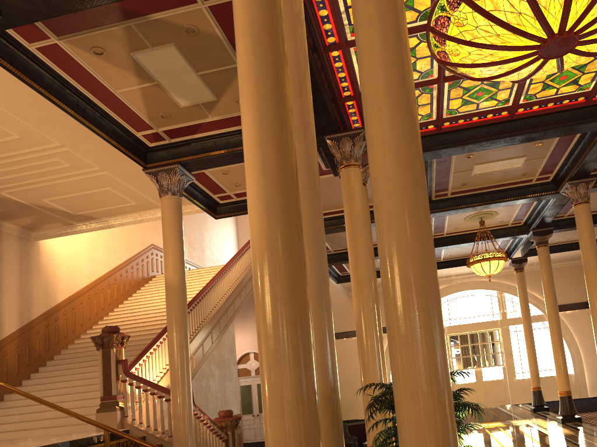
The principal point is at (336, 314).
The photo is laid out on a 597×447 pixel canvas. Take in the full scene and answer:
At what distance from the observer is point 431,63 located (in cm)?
708

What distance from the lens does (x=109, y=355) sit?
858 centimetres

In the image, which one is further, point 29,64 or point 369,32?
point 29,64

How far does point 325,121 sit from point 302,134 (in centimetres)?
392

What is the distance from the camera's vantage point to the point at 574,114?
881 centimetres

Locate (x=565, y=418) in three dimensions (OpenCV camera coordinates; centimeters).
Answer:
(668, 307, 1479)

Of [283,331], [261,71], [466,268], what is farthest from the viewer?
[466,268]

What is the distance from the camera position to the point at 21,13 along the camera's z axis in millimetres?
5047

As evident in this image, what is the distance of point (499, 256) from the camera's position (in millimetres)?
13988

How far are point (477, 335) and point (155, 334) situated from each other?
15.9m

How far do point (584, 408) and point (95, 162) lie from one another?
17216mm

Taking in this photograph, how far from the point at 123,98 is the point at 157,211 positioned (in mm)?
4894

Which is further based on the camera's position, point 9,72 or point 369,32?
point 9,72

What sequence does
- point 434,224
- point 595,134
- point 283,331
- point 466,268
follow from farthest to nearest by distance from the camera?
point 466,268, point 434,224, point 595,134, point 283,331

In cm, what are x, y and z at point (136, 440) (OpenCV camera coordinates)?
(-249, 158, 630)

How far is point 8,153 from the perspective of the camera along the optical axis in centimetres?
850

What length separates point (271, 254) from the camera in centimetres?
316

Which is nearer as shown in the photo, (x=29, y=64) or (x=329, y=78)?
(x=29, y=64)

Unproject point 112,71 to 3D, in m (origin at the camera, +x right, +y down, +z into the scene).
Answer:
(-2.95, -3.13, 6.53)

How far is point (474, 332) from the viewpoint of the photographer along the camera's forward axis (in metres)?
24.0

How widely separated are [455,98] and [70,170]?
6.96 m

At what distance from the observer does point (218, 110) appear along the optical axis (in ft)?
25.3

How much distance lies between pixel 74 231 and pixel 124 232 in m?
4.17
